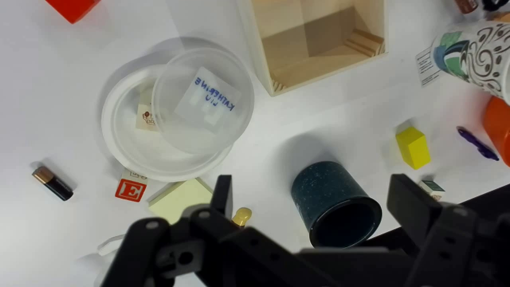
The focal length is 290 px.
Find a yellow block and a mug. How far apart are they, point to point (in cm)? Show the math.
Yellow block: pixel (413, 148), depth ≈ 45.0 cm
Mug: pixel (324, 187), depth ≈ 39.8 cm
Gap across the image ≈ 15.8 cm
Depth gap = 45.0 − 39.8 = 5.2 cm
Distance = √(gap across the image² + depth gap²) = √(15.8² + 5.2²) = 16.6 cm
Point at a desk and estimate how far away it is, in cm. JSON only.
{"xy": [350, 124], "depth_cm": 43.2}
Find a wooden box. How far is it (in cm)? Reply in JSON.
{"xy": [322, 39], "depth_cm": 34.6}
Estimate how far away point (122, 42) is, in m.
0.297
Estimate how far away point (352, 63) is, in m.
0.310
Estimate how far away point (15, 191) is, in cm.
35.2
